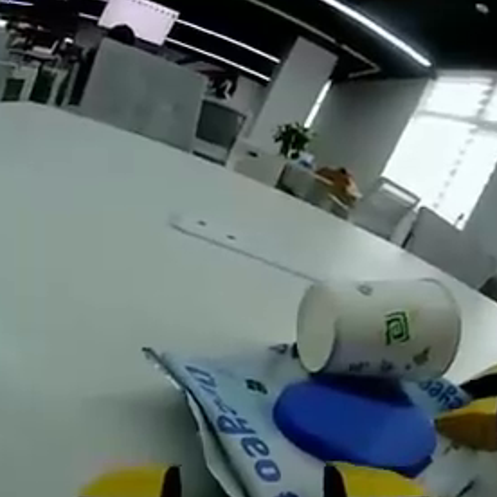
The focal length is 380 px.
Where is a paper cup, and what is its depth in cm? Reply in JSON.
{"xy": [395, 328], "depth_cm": 19.9}
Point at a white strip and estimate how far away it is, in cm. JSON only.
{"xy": [343, 8], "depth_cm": 318.4}
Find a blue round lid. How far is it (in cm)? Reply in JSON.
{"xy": [362, 422], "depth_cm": 17.5}
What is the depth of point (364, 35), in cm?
398.1
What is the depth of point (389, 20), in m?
3.390
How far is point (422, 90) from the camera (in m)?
3.921
